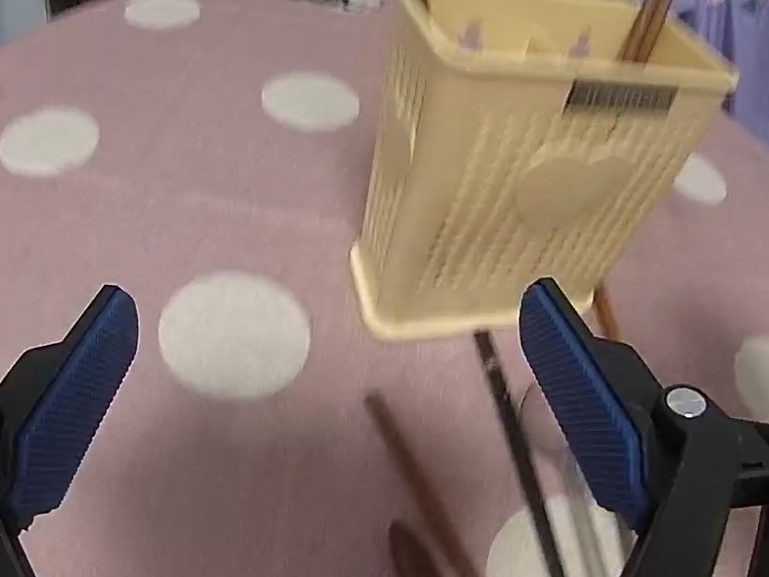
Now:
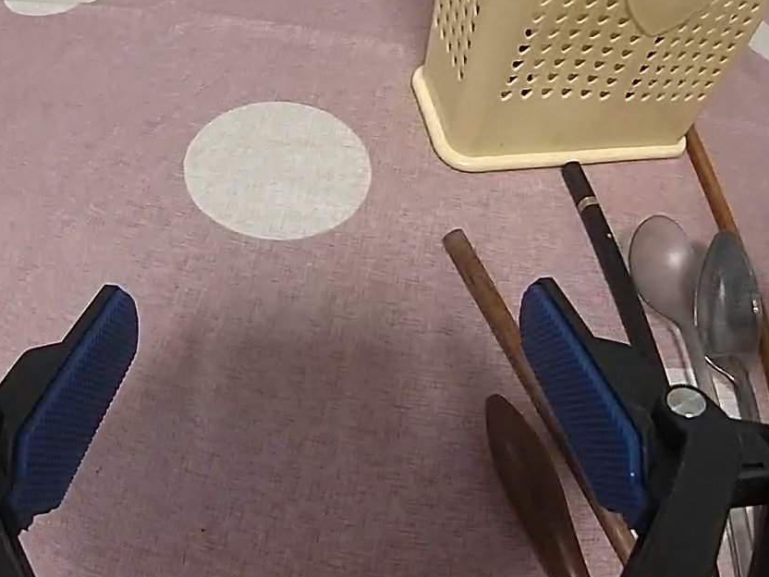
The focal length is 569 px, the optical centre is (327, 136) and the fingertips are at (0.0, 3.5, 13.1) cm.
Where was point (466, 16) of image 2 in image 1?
[387, 224]
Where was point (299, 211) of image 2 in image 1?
[252, 373]
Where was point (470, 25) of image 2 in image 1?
[390, 233]
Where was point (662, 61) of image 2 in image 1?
[558, 249]
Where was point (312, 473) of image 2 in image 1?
[256, 574]
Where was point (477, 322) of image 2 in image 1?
[389, 465]
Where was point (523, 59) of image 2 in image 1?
[434, 255]
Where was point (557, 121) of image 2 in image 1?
[470, 294]
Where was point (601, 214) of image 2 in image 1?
[501, 375]
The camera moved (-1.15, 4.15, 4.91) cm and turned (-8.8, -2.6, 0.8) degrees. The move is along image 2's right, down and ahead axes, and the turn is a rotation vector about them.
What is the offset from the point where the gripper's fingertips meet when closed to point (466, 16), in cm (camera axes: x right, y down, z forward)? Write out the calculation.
Match in image 1: (387, 224)
Lens distortion: small
Corrected for the turn = (387, 224) rotated by (8.8, 2.6, -0.8) degrees = (413, 135)
Parallax in y = 135 - 16 = 119 px
Pixels from centre = 135 - 136 = -1 px
Depth = (focal length · move down - pixels from centre · move ahead) / parallax = (569 · 4.15 - (-1) · 4.91) / 119 = (2361.35 - (-4.91)) / 119 = 2366.26 / 119 = 19.9 cm
Right of the camera ≈ 5.0 cm
Down from the camera ≈ -4.3 cm
From the fingertips = (right, down, depth) - fingertips = (5.0, -4.3, 19.9) - (0.0, 3.5, 13.1) = (5.0, -7.8, 6.8) cm
Between the fingers? no
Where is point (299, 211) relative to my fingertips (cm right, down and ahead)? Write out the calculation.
Match in image 1: (252, 373)
Lens distortion: too large to triangulate
Depth ≈ 19.9 cm
Right of the camera = (x - centre x) · depth / focal length = (299 - 327) · 19.9 / 569 = -1.0 cm
Down from the camera = (y - centre y) · depth / focal length = (211 - 136) · 19.9 / 569 = 2.6 cm
From the fingertips = (right, down, depth) - fingertips = (-1.0, 2.6, 19.9) - (0.0, 3.5, 13.1) = (-1.0, -0.9, 6.8) cm
Between the fingers? no
